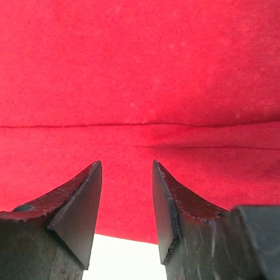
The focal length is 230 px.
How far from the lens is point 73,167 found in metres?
0.216

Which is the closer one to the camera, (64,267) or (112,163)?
(64,267)

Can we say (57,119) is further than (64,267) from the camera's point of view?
Yes

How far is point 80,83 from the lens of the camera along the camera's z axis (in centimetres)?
18.5

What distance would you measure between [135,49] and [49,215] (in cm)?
13.3

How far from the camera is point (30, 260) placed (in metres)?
0.057

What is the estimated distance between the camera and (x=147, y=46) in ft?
0.528

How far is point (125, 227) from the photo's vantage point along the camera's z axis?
21.9 cm

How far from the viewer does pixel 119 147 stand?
0.195 m

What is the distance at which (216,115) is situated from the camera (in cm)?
16.3

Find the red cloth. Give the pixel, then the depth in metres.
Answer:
(129, 70), 0.170 metres

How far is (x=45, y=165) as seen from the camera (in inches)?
8.90

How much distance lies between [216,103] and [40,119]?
154mm

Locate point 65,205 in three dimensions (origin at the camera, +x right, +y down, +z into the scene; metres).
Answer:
(-0.026, 0.023, 0.079)

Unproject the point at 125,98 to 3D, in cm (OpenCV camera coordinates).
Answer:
(-1.1, -3.2, 17.8)

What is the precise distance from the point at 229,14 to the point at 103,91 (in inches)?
3.99

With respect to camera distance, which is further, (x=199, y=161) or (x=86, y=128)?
(x=86, y=128)

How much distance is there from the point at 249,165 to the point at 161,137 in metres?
0.067
